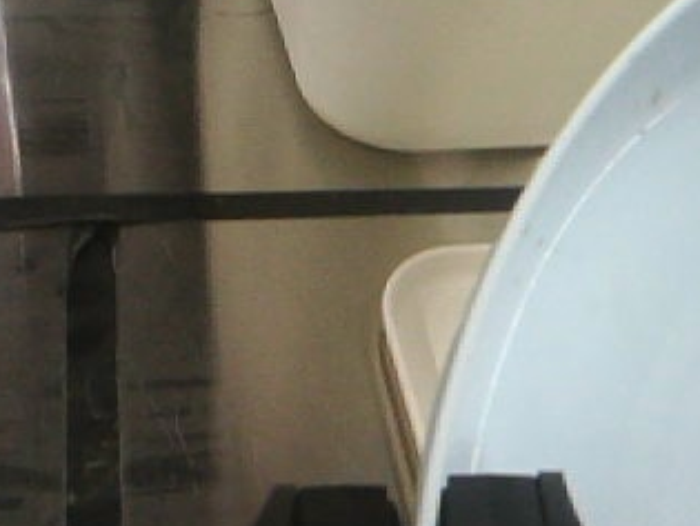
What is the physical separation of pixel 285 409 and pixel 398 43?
0.477ft

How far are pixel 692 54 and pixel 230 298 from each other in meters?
0.265

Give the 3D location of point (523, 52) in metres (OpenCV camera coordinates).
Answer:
(0.067, -0.081, 0.419)

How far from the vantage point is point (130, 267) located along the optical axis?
0.395 metres

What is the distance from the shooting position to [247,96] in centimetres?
47.3

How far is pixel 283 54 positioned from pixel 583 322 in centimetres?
37.5

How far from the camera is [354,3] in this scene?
40.4cm

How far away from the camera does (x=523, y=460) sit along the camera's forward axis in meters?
0.136

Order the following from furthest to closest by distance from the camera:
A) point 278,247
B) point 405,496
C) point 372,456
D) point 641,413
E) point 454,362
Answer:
1. point 278,247
2. point 372,456
3. point 405,496
4. point 641,413
5. point 454,362

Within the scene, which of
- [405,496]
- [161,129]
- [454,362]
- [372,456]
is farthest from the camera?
[161,129]

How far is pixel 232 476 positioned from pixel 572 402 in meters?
0.215

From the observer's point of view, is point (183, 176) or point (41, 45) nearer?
point (183, 176)

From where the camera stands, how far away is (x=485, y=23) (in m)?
0.405

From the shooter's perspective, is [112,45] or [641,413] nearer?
[641,413]

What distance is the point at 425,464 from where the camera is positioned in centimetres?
11.4

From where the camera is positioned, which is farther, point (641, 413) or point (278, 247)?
point (278, 247)

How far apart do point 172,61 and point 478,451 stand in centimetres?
38.1

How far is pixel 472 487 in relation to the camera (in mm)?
109

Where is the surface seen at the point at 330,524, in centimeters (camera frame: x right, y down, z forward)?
(-0.2, 2.5, 10.5)

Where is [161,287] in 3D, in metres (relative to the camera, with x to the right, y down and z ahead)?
(-0.066, 0.009, 0.391)

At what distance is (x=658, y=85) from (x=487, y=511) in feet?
0.218

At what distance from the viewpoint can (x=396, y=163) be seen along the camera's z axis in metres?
0.453

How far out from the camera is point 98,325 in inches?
14.77
